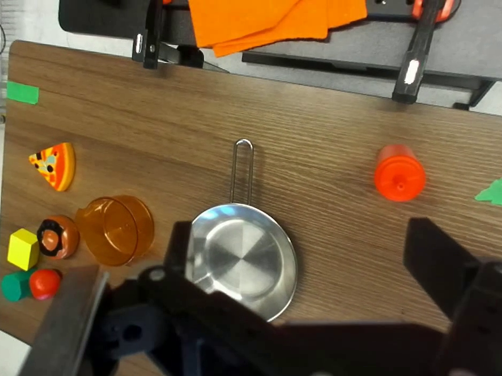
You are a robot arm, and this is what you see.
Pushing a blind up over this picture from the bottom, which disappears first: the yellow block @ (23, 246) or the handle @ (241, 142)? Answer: The yellow block
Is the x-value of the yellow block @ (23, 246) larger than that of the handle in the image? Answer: No
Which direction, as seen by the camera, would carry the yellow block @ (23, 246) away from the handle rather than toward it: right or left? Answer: Left
